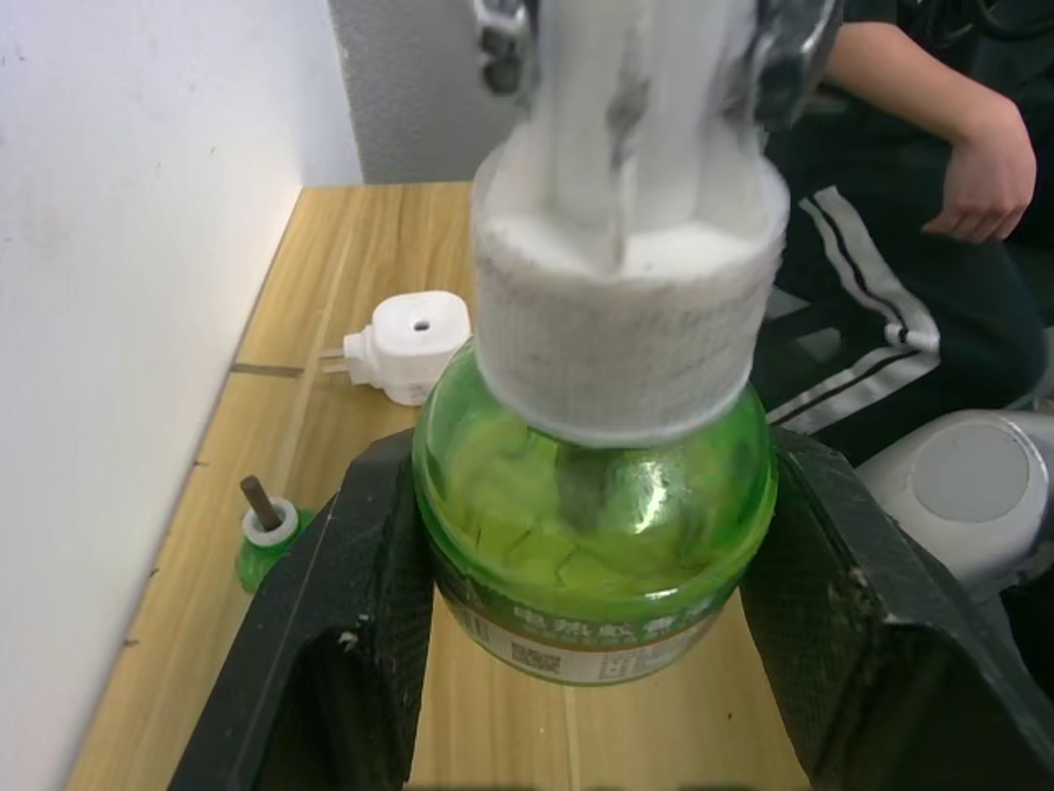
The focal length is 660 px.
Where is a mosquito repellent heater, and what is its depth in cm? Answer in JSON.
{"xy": [402, 341], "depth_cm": 35.9}
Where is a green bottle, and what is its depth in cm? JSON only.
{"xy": [592, 544], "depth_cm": 6.3}
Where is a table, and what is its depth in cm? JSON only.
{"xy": [313, 445], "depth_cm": 36.0}
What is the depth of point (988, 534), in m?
0.318
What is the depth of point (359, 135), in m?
0.771
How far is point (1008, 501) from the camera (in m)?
0.316
